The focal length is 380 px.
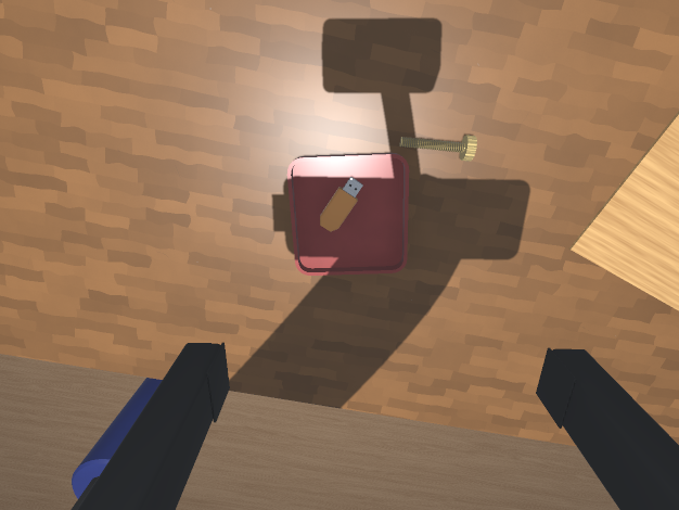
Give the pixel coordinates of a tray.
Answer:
[366,224]

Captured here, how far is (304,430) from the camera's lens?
1.539 metres

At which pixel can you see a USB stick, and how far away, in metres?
[340, 205], 0.307 metres

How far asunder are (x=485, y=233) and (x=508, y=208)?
0.027 metres

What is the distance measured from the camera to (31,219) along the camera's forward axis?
33.2 centimetres

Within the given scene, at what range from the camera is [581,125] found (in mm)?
294

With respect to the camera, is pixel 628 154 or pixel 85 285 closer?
pixel 628 154

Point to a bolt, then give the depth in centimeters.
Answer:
(445, 145), 28.9 centimeters

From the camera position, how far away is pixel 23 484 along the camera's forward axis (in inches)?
66.35

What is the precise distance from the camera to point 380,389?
0.386 m

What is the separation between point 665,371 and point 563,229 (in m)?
0.195

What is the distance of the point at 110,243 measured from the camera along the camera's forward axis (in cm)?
33.8

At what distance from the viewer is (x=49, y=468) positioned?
1.646m

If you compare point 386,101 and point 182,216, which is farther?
point 182,216

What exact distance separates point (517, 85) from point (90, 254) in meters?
0.387

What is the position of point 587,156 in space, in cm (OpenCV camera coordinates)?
(19.9, -7.9, 30.2)

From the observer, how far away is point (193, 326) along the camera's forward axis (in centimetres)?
36.5

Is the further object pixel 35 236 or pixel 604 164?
pixel 35 236

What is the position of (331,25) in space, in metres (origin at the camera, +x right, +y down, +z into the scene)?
(-0.006, -0.166, 0.274)

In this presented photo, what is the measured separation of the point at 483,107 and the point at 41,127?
1.151 ft
